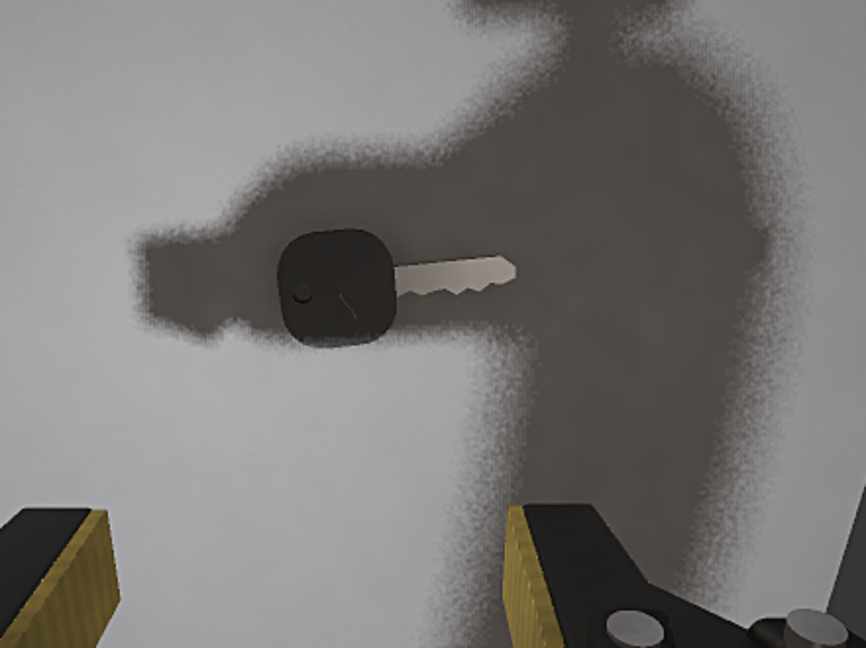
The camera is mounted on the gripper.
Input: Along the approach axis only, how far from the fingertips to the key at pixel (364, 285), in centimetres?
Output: 7.6 cm
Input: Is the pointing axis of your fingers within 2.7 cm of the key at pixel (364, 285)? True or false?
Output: True
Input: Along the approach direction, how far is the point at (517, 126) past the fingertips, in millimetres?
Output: 85 mm
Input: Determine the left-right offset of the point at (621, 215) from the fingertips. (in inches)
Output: 2.3 in right
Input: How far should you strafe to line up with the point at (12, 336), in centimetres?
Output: 6.7 cm left
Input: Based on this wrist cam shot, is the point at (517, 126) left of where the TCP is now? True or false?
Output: False
